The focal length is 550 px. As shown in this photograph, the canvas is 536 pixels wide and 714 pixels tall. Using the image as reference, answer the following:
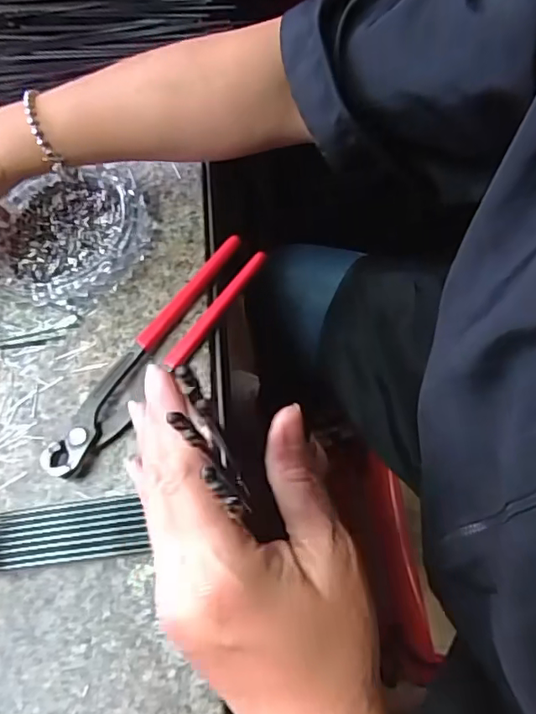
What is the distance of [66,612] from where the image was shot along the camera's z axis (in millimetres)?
346

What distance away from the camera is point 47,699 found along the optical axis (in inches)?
13.05

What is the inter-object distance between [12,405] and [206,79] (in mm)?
256

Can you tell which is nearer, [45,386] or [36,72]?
[45,386]

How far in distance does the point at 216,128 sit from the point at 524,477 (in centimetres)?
27.3

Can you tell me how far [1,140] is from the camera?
32.6 centimetres

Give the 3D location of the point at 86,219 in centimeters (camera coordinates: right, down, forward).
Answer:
(-14.2, -11.1, 42.8)

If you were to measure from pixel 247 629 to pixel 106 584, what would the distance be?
0.187 m

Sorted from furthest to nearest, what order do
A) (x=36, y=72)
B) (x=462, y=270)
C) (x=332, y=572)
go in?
(x=36, y=72), (x=462, y=270), (x=332, y=572)

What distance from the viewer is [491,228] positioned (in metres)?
0.287

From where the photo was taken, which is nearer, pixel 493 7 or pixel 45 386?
pixel 493 7

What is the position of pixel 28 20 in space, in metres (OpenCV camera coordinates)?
(-0.245, -0.347, 0.537)

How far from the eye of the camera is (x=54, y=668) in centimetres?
33.7

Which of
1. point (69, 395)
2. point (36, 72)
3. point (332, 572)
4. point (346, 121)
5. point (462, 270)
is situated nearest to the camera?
point (332, 572)

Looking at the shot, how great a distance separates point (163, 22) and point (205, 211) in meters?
0.246

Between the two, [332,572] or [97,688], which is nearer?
[332,572]

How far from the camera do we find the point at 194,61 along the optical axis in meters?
0.308

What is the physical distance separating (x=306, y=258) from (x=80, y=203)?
231mm

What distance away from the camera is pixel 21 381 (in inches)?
15.77

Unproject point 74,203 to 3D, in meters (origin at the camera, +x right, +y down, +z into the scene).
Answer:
(-0.153, -0.125, 0.432)

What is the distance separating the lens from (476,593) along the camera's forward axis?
39.4 cm

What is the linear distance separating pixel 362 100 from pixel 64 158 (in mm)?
189

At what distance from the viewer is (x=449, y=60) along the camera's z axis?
0.246 metres
